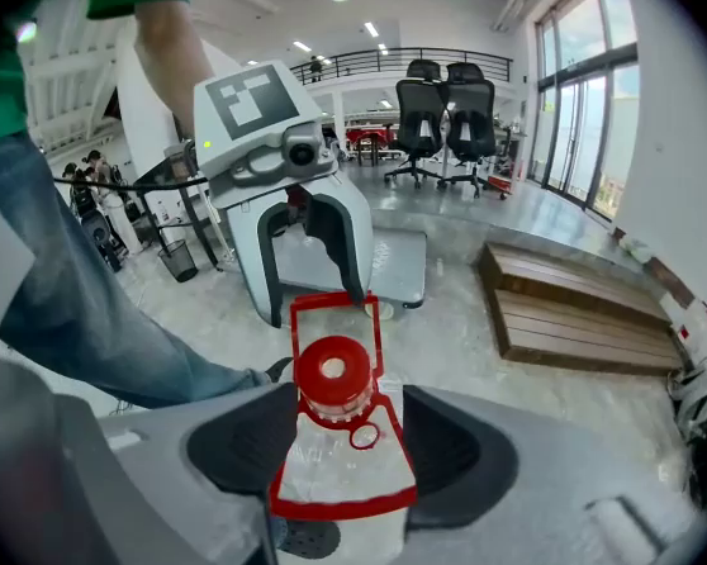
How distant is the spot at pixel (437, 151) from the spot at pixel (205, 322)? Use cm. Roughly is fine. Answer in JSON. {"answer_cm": 243}
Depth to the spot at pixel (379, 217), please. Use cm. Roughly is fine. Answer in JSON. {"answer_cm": 121}
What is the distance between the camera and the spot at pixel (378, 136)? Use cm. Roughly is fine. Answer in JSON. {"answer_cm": 336}
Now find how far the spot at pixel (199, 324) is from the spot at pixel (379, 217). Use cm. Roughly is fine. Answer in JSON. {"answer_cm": 126}
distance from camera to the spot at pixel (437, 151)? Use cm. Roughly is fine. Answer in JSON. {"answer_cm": 166}
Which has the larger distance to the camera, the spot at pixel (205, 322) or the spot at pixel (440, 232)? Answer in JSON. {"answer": "spot at pixel (440, 232)"}
